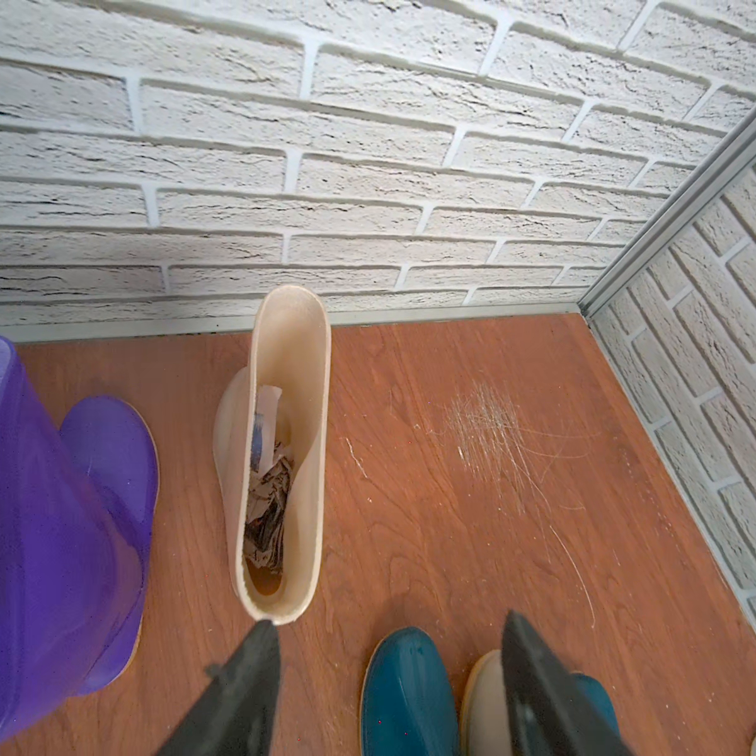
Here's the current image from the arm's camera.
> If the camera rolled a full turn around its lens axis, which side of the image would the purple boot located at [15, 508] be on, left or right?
left
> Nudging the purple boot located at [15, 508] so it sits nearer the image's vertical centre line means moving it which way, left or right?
right
